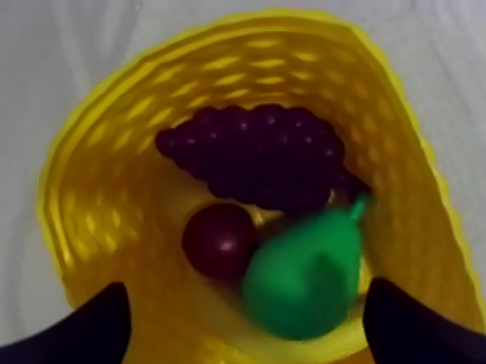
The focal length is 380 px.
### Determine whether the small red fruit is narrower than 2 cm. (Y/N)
N

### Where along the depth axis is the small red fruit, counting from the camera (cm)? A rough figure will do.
23

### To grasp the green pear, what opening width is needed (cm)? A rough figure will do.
7

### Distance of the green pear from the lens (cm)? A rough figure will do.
21

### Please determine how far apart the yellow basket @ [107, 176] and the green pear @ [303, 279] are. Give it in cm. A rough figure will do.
13

